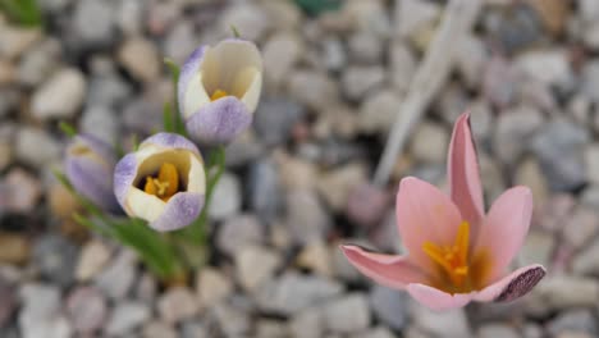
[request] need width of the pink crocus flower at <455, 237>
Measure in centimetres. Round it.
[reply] That'd be about 4 cm.
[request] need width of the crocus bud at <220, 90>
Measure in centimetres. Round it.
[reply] That'd be about 2 cm.
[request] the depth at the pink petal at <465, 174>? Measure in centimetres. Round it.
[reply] Looks like 33 cm.
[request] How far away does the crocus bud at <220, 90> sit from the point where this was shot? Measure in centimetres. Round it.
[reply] 34 cm, roughly.
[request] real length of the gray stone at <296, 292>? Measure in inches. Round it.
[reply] around 1 in
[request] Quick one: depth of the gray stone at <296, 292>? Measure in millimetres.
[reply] Around 400 mm.
